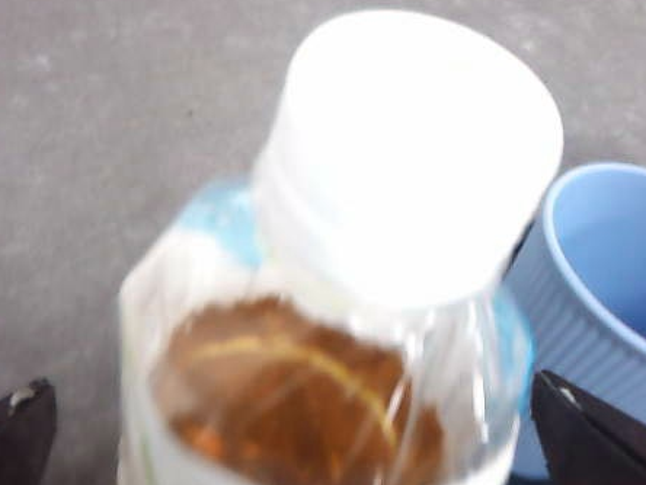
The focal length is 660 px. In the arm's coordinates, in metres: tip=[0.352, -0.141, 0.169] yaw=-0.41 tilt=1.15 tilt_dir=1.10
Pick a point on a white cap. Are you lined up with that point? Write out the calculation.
White cap: pixel (409, 160)
Going straight down, the gripper lands at: (301, 394)
Error right in the image: about 0.000 m
Error up in the image: about -0.018 m (measured parallel to the ground, though from here the point appears above the landing spot)
Image right, in the arm's axes = (cos(yaw), sin(yaw)) = (cos(-0.41), sin(-0.41)) = (0.917, -0.399)
Image up, in the arm's axes = (-sin(yaw), cos(yaw)) = (0.399, 0.917)
Move = error right * image right + error up * image up = 0.000 * (0.917, -0.399) + (-0.018) * (0.399, 0.917) = (-0.007, -0.017) m
New position = tip + move = (0.352, -0.141) + (-0.007, -0.017) = (0.345, -0.158) m
Length of the move = sqrt((-0.007)^2 + (-0.017)^2) = 0.018 m
Lined up (within 0.02 m)? 0.018 < 0.02, so yes
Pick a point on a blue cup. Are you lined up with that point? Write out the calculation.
Blue cup: pixel (629, 277)
Going straight down, the gripper lands at: (301, 394)
Error right in the image: about 0.137 m
Error up in the image: about 0.103 m
Image right, in the arm's axes = (cos(yaw), sin(yaw)) = (cos(-0.41), sin(-0.41)) = (0.917, -0.399)
Image up, in the arm's axes = (-sin(yaw), cos(yaw)) = (0.399, 0.917)
Move = error right * image right + error up * image up = 0.137 * (0.917, -0.399) + 0.103 * (0.399, 0.917) = (0.167, 0.040) m
New position = tip + move = (0.352, -0.141) + (0.167, 0.040) = (0.519, -0.101) m
Length of the move = sqrt(0.167^2 + 0.040^2) = 0.172 m
Lined up (within 0.02 m)? 0.172 >= 0.02, so no
